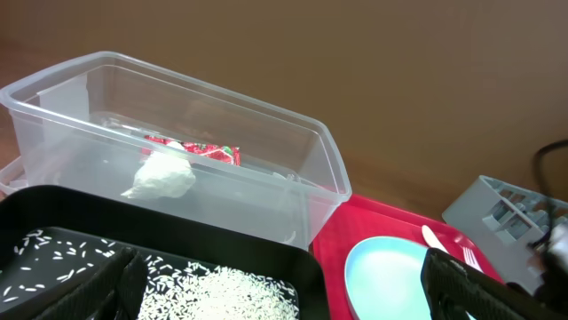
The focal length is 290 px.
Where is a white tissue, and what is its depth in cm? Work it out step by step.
Pixel: (164, 178)
Opposite edges: (135, 176), (194, 176)
Span in the image = 194 − 135 = 59 px
Physical span ≈ 5.4 cm
Depth = focal length × physical span ÷ span in the image = 290 × 5.4 ÷ 59 = 26.5 cm
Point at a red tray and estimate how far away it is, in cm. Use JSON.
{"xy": [364, 219], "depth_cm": 44.3}
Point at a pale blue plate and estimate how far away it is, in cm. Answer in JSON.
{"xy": [385, 258], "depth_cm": 37.7}
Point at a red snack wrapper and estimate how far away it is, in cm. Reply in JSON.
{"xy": [225, 154], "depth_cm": 41.8}
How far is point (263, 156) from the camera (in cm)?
44.6
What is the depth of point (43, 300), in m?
0.060
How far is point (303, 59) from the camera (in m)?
0.553
